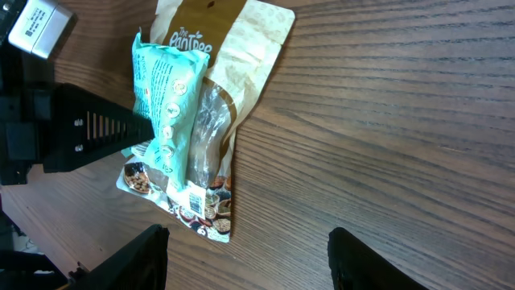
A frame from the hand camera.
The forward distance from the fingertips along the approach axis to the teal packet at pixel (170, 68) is 0.15 metres.
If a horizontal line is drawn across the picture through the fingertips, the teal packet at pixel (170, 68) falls above it.
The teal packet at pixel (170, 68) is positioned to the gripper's left.
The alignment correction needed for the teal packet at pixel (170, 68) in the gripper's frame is 0.07 metres left and 0.04 metres up.
